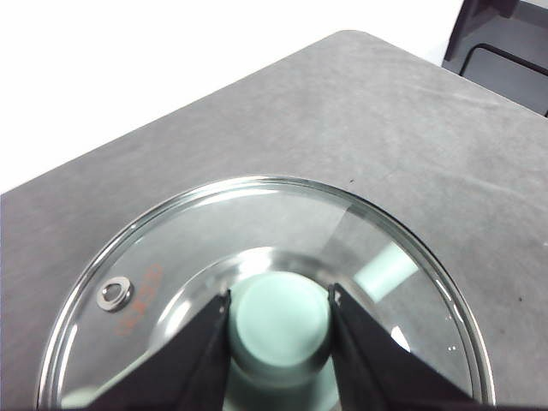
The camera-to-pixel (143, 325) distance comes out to 147 mm.
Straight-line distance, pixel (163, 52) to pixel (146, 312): 483 mm.
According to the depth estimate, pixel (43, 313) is 393 mm from the camera.
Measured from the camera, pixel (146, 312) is 149 mm away.
